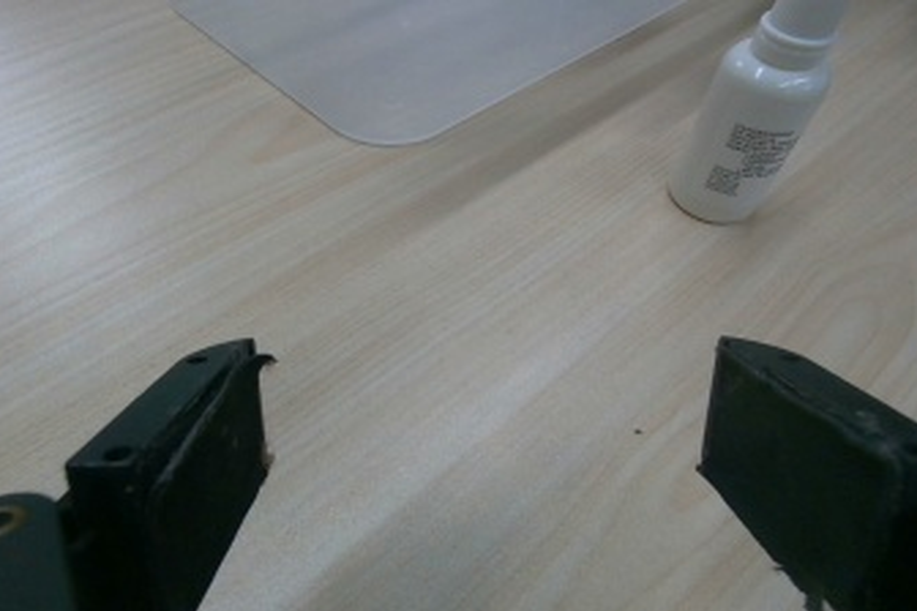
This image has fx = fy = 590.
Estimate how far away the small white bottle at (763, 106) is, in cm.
16.9
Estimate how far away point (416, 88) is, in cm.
24.6
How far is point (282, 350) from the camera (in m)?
0.17
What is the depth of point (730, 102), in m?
0.18
